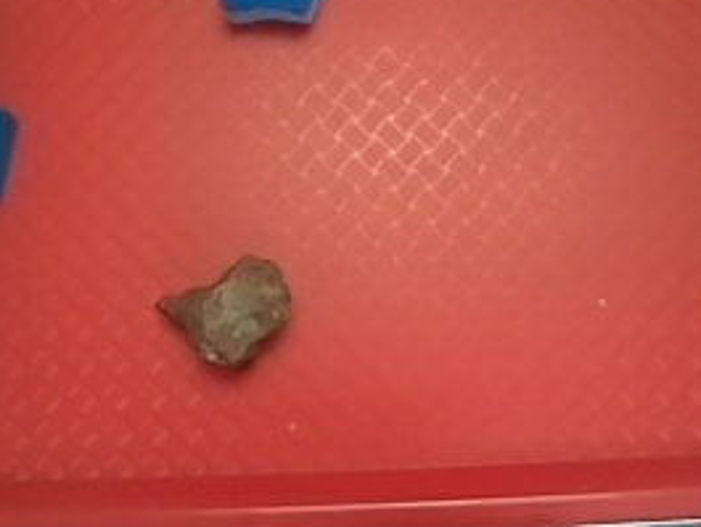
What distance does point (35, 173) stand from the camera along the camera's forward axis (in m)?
0.289

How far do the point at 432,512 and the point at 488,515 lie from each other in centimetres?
1.7

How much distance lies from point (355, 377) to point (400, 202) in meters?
0.058

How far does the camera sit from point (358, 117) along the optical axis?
0.285 meters

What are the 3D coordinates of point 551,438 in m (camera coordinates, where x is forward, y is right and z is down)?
(0.272, 0.063, 0.055)

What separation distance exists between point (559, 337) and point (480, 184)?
5.5cm

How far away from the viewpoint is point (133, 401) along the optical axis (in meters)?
0.280

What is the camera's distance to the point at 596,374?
273 millimetres

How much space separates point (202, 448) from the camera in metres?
0.277

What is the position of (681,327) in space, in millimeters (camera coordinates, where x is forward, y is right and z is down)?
(273, 106, 20)

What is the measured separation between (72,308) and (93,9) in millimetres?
99

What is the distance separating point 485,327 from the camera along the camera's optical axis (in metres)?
0.276

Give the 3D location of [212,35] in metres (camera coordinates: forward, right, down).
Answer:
(0.290, -0.045, -0.074)

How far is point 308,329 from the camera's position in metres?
0.279

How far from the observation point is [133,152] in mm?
288

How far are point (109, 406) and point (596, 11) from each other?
203 mm

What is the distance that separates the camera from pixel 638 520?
0.852ft

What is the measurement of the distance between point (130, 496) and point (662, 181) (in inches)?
7.74
